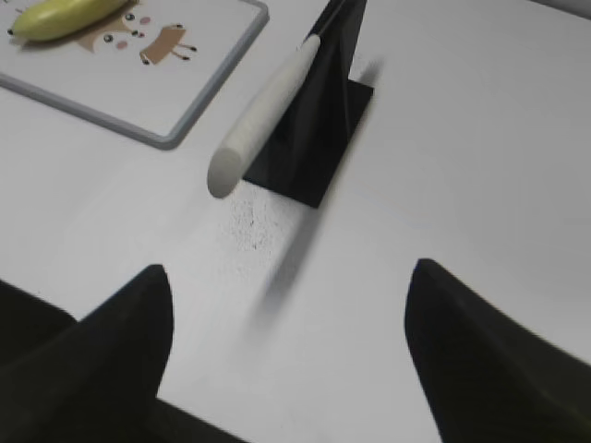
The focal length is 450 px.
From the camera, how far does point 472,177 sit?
414mm

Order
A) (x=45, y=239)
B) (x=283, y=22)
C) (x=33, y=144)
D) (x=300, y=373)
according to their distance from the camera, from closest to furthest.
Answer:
(x=300, y=373)
(x=45, y=239)
(x=33, y=144)
(x=283, y=22)

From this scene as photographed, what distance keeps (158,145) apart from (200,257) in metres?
0.114

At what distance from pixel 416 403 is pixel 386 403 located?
0.071ft

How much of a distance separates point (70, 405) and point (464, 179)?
15.55 inches

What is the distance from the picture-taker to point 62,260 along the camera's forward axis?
1.143ft

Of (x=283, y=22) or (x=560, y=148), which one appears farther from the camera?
(x=283, y=22)

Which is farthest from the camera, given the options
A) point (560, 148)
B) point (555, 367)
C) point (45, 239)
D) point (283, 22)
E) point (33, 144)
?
point (283, 22)

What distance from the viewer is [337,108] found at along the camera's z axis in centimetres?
38.6

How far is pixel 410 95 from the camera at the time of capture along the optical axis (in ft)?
1.506

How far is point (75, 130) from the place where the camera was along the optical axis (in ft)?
1.340

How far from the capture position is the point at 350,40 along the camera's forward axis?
377 millimetres

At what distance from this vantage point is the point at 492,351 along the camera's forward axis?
0.078m

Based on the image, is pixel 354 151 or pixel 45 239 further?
pixel 354 151

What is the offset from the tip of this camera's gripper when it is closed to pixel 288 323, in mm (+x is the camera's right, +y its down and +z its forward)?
(-5, 63, 217)

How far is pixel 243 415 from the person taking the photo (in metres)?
0.306

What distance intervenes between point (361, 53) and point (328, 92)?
0.144 m

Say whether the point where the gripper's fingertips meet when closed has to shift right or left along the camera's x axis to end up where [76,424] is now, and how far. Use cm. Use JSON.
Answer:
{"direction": "left", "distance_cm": 3.2}

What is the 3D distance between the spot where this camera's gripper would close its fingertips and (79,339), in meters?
0.054

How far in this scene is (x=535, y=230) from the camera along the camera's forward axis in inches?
15.40

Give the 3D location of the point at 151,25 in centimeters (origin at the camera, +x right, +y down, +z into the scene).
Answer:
(-15.1, -18.6, 47.5)

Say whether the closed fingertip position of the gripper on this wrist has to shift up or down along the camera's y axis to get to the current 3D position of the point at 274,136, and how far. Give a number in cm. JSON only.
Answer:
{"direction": "up", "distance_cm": 7.4}

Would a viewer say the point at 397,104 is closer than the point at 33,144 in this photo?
No

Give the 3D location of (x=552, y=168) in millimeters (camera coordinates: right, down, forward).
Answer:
(237, -34, 425)

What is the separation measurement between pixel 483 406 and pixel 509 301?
1.022 feet

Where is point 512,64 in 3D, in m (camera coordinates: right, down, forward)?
(0.231, -0.151, 0.490)

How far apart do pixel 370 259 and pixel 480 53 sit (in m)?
0.281
